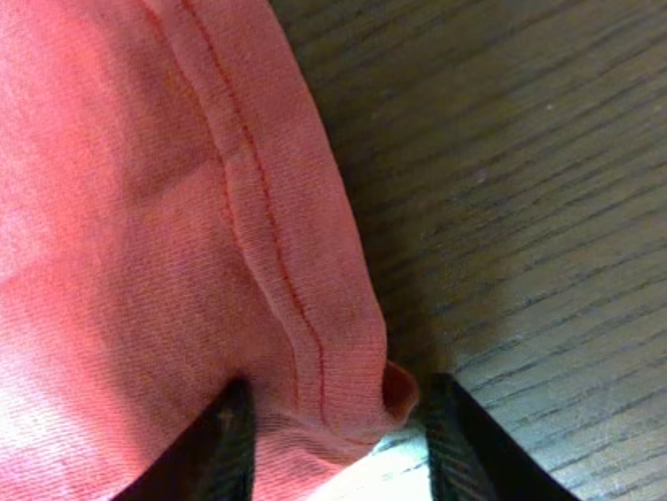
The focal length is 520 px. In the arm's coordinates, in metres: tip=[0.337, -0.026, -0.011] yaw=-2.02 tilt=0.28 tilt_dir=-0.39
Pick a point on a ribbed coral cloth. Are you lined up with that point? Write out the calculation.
Ribbed coral cloth: at (95, 256)
Where the gripper would land: (335, 421)
Offset right in the image ≈ -0.042 m
Offset up in the image ≈ 0.031 m
Image right, in the arm's axes = (cos(yaw), sin(yaw)) = (cos(-2.02), sin(-2.02)) = (-0.434, -0.901)
Image up, in the arm's axes = (-sin(yaw), cos(yaw)) = (0.901, -0.434)
Move = offset right × image right + offset up × image up = -0.042 × (-0.434, -0.901) + 0.031 × (0.901, -0.434) = (0.046, 0.024) m
Target = tip + move = (0.337, -0.026) + (0.046, 0.024) = (0.383, -0.002) m
Length of the move = √(0.046² + 0.024²) = 0.052 m
Lined up (within 0.02 m)? 0.052 ≥ 0.02, so no
